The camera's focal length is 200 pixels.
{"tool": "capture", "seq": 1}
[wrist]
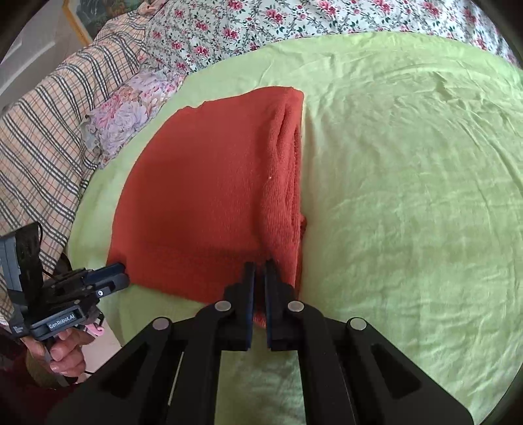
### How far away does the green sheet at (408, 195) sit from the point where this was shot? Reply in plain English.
The distance between the lens and the green sheet at (408, 195) is 107 millimetres.

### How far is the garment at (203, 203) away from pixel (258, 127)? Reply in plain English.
The straight-line distance between the garment at (203, 203) and pixel (258, 127) is 92 millimetres.

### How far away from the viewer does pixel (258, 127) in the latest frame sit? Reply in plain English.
Looking through the camera, pixel (258, 127) in the latest frame is about 185 millimetres away.

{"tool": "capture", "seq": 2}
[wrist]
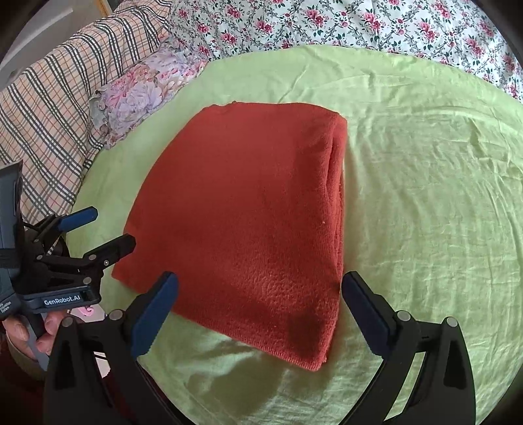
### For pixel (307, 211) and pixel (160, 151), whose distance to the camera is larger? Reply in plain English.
Of pixel (307, 211) and pixel (160, 151), the camera is farther from pixel (160, 151).

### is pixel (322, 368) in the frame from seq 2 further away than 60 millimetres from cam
yes

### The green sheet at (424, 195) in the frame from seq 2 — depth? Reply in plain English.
In camera coordinates, the green sheet at (424, 195) in the frame from seq 2 has a depth of 145 millimetres.

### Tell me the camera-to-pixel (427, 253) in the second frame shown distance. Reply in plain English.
Pixel (427, 253) in the second frame shown is at a depth of 117 millimetres.

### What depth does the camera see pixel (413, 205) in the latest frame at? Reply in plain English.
Measured from the camera, pixel (413, 205) in the latest frame is 146 millimetres away.

